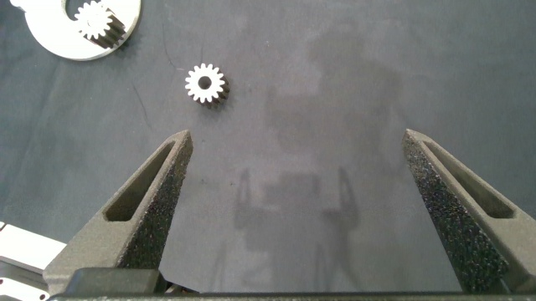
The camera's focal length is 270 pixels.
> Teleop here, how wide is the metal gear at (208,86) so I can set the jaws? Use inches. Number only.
1.7
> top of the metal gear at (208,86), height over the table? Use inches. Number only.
1.0
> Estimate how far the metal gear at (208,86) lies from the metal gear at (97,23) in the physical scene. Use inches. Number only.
5.2
